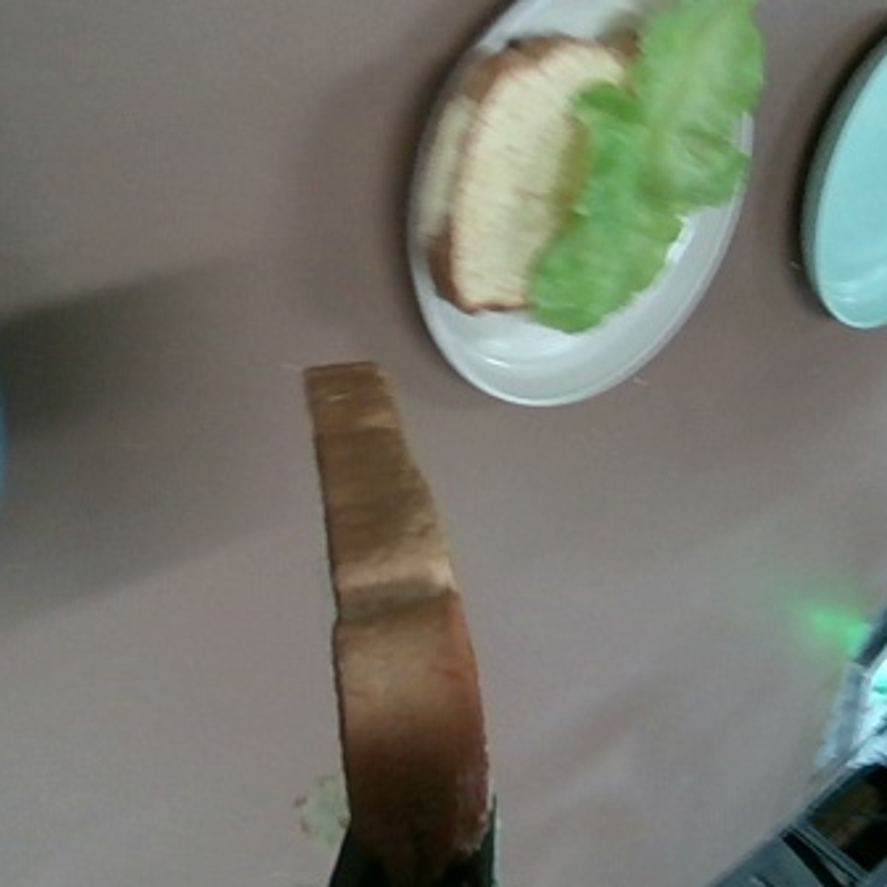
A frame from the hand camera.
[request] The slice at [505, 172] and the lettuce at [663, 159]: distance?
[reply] 0.08 metres.
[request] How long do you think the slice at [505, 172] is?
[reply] 0.11 metres.
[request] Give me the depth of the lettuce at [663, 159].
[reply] 0.44 metres.
